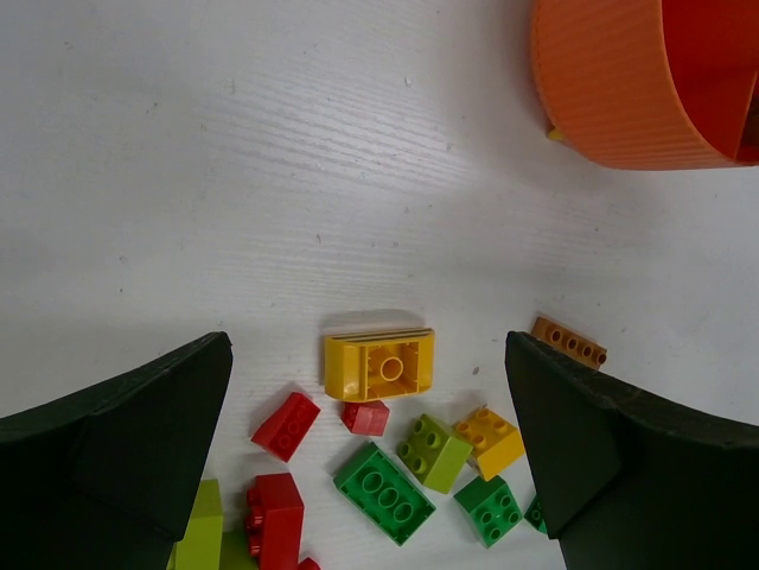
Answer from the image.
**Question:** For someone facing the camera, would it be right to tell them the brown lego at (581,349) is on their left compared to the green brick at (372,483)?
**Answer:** yes

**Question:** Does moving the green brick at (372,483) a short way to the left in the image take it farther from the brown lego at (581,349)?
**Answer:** yes

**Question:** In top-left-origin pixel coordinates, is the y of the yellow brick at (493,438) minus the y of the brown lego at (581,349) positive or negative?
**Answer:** positive

